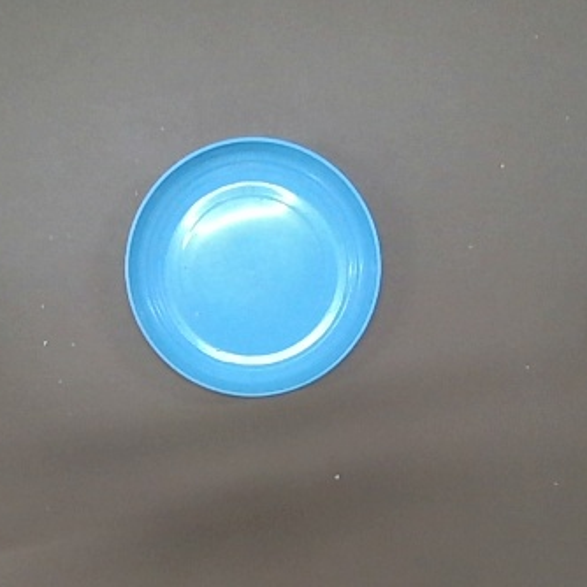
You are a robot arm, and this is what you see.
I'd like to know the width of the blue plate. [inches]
Approx. 7.8 inches
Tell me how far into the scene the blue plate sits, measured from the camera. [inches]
Approx. 21.2 inches
